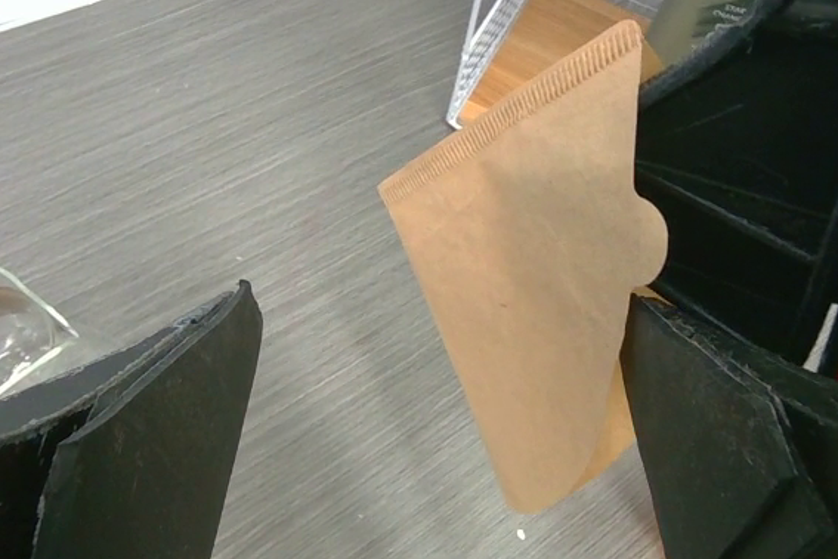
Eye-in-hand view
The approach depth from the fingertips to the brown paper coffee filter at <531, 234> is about 2 centimetres.
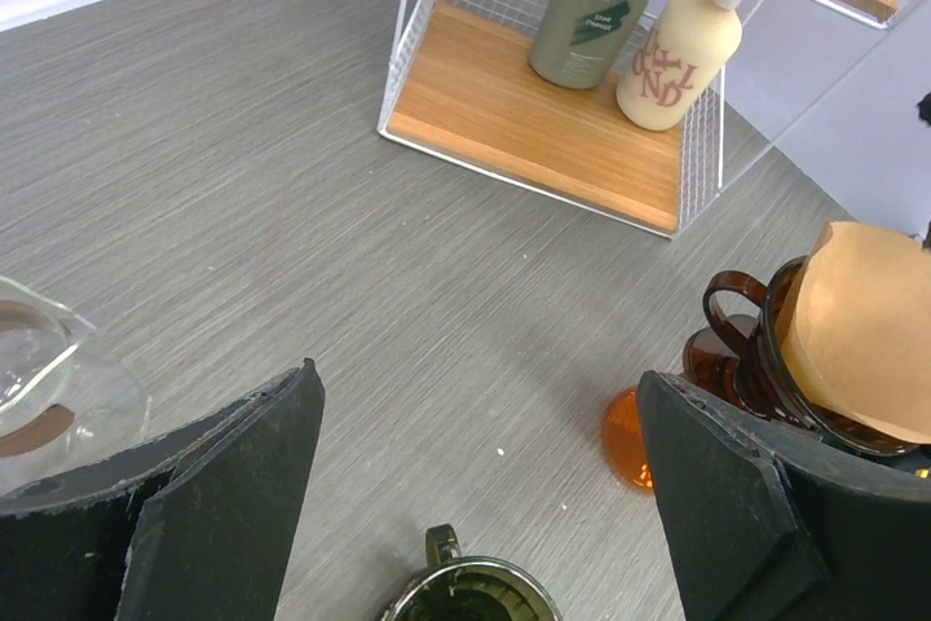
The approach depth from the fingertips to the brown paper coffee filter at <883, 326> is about 8 centimetres.
